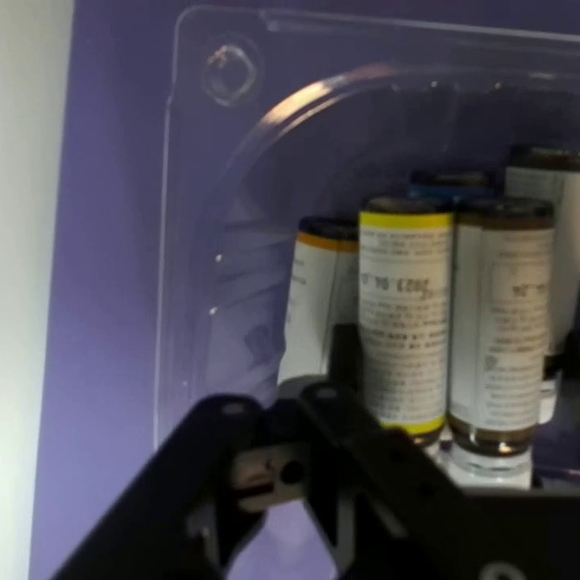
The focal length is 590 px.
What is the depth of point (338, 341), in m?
0.150
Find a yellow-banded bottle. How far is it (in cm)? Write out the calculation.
Location: (403, 322)
Edge pixels: (359, 319), (449, 321)
Apparent size = sqrt((449 - 359)^2 + (321 - 319)^2) = 90 px
Actual size ≈ 2.3 cm
Distance = focal length * actual size / apparent size = 590 * 2.3 / 90 = 15.1 cm
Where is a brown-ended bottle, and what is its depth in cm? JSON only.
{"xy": [500, 355], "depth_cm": 14.7}
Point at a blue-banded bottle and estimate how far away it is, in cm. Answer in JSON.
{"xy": [449, 192], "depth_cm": 15.8}
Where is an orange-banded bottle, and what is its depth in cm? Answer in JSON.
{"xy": [315, 306], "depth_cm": 16.8}
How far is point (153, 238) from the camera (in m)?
0.199
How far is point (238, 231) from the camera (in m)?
0.194
